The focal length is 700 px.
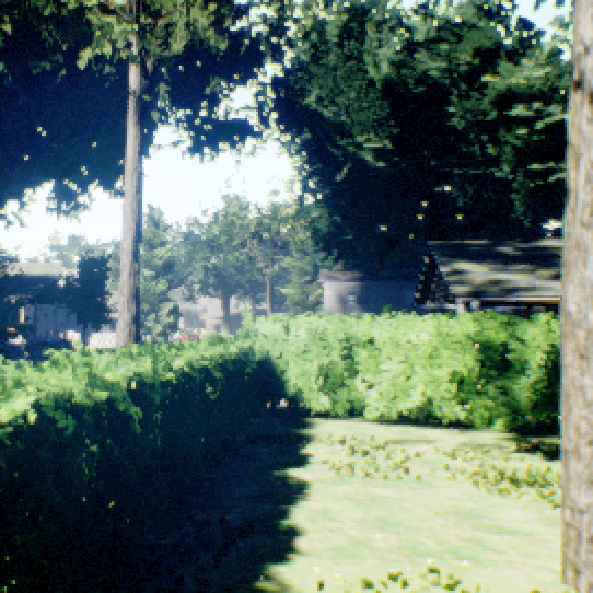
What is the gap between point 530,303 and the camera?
30055 millimetres

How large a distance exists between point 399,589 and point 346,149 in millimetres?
39615

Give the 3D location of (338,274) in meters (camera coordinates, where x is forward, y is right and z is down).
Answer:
(69.27, 3.40, -2.20)

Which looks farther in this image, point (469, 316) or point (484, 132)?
point (484, 132)

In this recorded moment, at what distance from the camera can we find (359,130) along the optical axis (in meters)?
47.0

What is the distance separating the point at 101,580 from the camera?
20.3ft

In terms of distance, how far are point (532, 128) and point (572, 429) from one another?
42151mm

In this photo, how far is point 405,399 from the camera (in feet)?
64.0

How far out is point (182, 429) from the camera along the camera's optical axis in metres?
9.52

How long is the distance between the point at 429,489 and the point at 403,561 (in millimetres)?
3965

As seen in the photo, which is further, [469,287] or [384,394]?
[469,287]

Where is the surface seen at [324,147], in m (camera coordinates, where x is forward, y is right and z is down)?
(45.55, 1.51, -9.52)

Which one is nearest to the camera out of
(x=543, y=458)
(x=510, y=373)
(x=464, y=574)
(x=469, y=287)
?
(x=464, y=574)

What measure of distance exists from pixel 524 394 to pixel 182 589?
13.5 meters

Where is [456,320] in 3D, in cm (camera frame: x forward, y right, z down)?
(1939, 386, 57)

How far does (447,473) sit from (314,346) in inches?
288

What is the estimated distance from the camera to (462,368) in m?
19.4

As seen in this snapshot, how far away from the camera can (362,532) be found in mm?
9582

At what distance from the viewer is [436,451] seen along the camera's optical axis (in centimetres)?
1597

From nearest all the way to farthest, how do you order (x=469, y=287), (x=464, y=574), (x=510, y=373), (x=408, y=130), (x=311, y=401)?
(x=464, y=574) → (x=510, y=373) → (x=311, y=401) → (x=469, y=287) → (x=408, y=130)

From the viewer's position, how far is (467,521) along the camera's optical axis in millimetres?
10495

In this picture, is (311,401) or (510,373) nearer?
(510,373)

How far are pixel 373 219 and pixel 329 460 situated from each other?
41.7 meters
